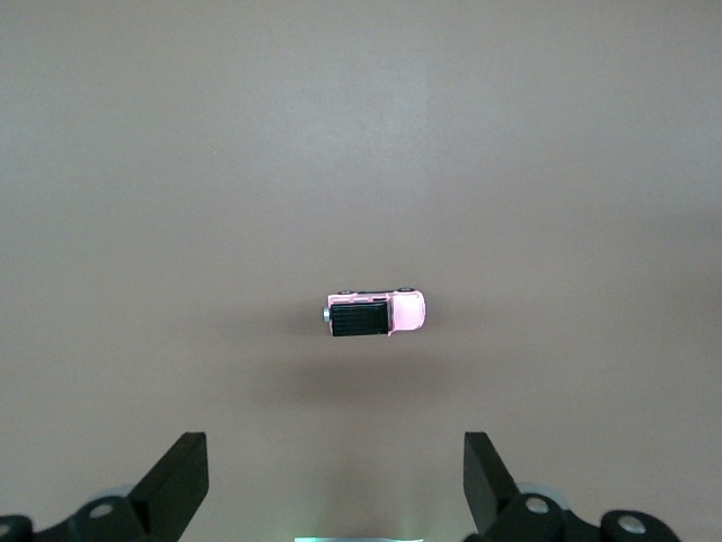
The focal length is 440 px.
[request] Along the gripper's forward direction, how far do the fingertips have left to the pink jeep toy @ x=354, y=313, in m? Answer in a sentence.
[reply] The remaining forward travel before the fingers are even with the pink jeep toy @ x=354, y=313 is 0.376 m.
